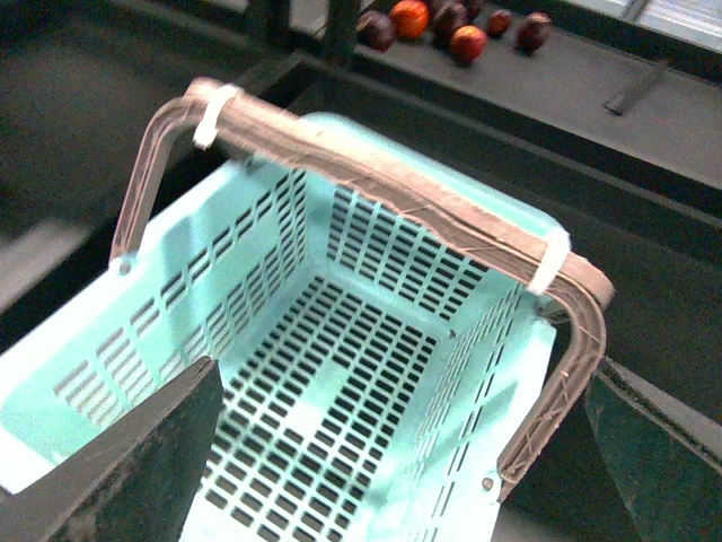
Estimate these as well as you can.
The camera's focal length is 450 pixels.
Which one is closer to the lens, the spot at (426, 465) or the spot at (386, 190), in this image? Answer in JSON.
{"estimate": "spot at (386, 190)"}
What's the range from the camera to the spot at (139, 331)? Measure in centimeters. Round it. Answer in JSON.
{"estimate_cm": 32}
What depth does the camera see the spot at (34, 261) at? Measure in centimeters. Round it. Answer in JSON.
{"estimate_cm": 40}
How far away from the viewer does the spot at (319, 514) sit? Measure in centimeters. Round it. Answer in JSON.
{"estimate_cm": 39}
